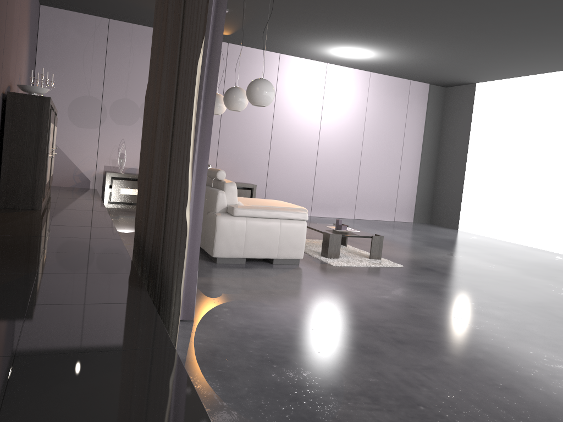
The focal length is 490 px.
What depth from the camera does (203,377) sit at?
2.17 meters

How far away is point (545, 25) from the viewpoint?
5.97m

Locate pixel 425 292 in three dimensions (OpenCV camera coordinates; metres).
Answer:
(1.25, 0.92, 4.24)

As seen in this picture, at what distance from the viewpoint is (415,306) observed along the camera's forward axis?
12.2 ft

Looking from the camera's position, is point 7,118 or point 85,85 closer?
point 7,118

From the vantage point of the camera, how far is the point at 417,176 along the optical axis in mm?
10501

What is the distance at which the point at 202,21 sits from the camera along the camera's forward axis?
2321mm

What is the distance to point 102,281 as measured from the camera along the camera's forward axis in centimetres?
245

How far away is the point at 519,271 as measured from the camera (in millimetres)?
5817

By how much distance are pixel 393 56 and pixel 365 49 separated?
1.97ft

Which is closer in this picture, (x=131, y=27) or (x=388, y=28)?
(x=388, y=28)

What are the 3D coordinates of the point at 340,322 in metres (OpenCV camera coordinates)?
(0.38, 0.88, 3.16)

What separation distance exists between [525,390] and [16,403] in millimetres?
2246

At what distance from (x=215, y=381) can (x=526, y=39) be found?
640cm

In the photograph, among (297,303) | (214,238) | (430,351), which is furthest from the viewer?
(214,238)

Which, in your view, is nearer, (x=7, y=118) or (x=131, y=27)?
(x=7, y=118)

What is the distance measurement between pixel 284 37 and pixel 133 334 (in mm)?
6767

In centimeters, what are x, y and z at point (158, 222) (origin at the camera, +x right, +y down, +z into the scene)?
(-78, 23, 311)

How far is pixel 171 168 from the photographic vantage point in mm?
2791

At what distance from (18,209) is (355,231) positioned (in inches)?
139

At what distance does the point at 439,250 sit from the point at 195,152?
498cm

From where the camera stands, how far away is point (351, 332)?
297 centimetres

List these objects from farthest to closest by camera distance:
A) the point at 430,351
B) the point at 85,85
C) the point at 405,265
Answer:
the point at 85,85 → the point at 405,265 → the point at 430,351
